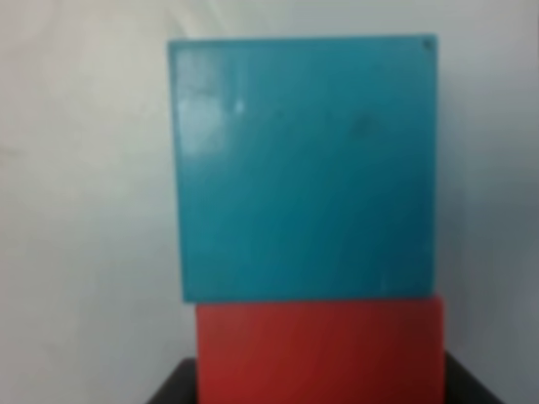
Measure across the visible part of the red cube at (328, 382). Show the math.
Real size: about 4.3 cm
Opposite edges: (197, 382), (443, 382)
Size in the image = 443 - 197 = 246 px
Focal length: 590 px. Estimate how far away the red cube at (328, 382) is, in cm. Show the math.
Distance from the camera = focal length * real size / size in the image = 590 * 4.3 / 246 = 10.3 cm
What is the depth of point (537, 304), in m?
0.13
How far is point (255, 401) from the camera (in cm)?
10.3
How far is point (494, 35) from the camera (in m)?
0.12
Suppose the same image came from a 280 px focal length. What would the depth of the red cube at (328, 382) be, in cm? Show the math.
Distance from the camera = focal length * real size / size in the image = 280 * 4.3 / 246 = 4.9 cm
